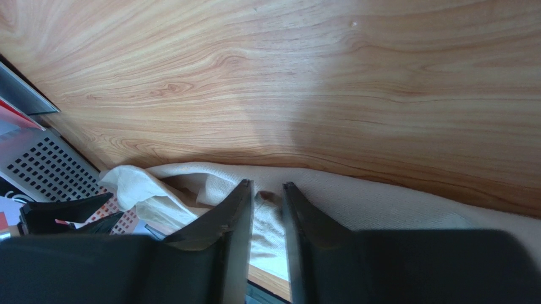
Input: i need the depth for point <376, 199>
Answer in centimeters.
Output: 11.6 centimeters
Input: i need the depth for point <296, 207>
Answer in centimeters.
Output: 10.2 centimeters
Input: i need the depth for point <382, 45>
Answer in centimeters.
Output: 8.6 centimeters
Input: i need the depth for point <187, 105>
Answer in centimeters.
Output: 18.0 centimeters
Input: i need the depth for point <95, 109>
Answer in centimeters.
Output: 29.4 centimeters
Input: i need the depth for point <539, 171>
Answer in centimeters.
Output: 8.8 centimeters
